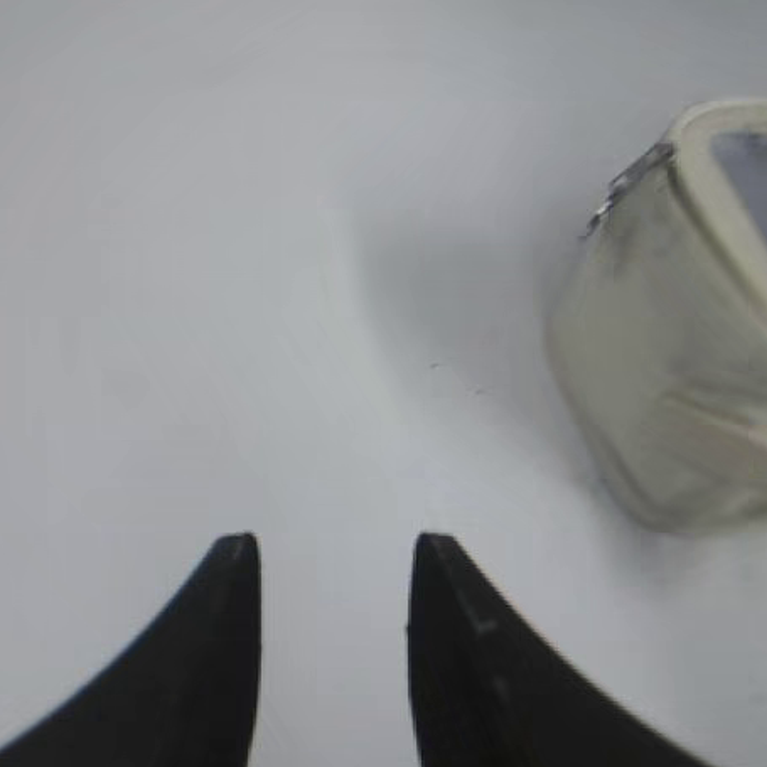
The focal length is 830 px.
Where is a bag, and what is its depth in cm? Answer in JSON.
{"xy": [705, 322], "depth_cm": 32.2}
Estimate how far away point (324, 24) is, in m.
0.608
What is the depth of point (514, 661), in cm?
8.3
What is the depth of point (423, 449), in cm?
41.4
